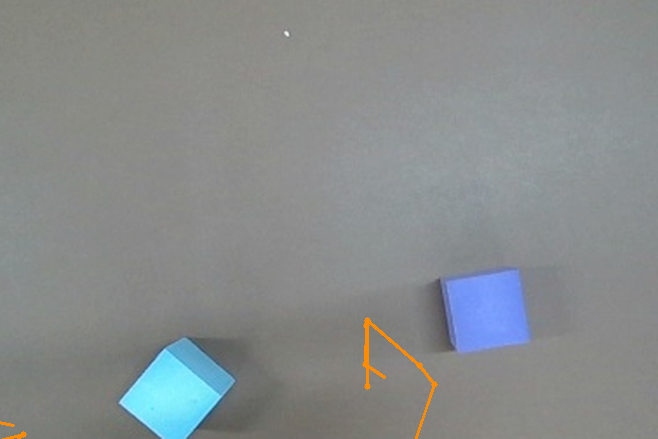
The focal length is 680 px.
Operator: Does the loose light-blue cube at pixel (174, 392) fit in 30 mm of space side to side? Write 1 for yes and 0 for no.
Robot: 0
